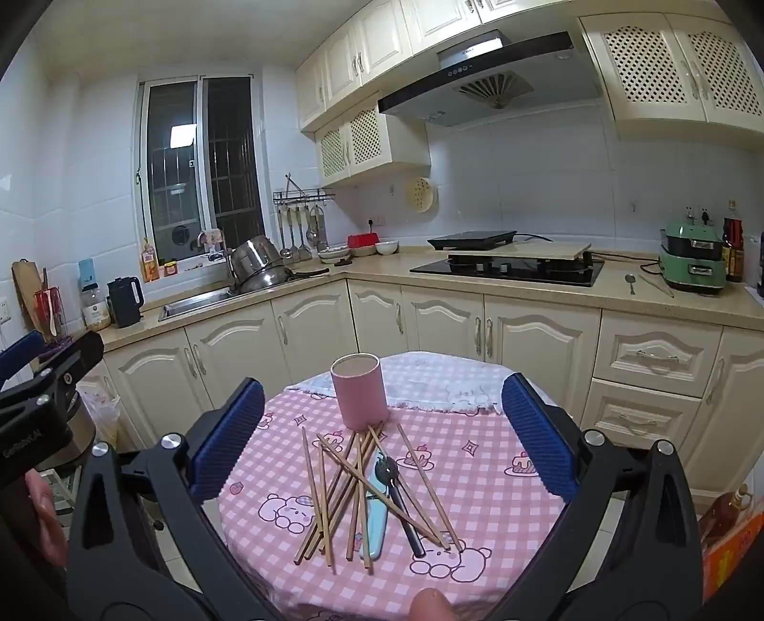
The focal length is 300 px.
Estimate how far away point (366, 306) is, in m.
1.489
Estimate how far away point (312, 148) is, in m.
1.923
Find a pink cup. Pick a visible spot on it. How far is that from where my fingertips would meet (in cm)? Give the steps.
Where the fingertips would meet: at (387, 375), depth ≈ 12.9 cm
Pink cup: at (364, 412), depth ≈ 44.7 cm
Forward = object depth - fingertip depth = 44.7 - 12.9 = 31.8 cm
Right of the fingertips ≈ -3.3 cm
Down from the fingertips ≈ 15.4 cm
Distance = sqrt(forward^2 + right^2 + down^2) = sqrt(31.8^2 + (-3.3)^2 + 15.4^2) = 35.5 cm
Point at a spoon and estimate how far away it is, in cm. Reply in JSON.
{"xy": [386, 468], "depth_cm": 35.3}
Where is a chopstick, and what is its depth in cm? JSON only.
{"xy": [441, 512], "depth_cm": 27.1}
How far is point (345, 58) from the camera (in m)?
1.288
